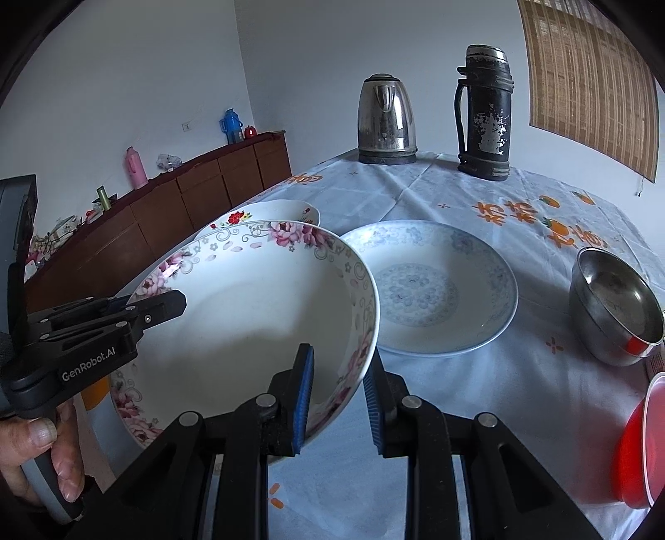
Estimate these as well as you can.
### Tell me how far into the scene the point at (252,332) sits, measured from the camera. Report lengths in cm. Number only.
15.7

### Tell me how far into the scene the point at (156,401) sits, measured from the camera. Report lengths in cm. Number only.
11.4

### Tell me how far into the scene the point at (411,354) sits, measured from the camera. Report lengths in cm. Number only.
14.4

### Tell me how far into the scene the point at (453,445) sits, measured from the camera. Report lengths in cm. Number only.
6.2

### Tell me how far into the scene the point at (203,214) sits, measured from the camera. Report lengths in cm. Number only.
179.2

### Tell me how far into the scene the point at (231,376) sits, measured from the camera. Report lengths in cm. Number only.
13.7

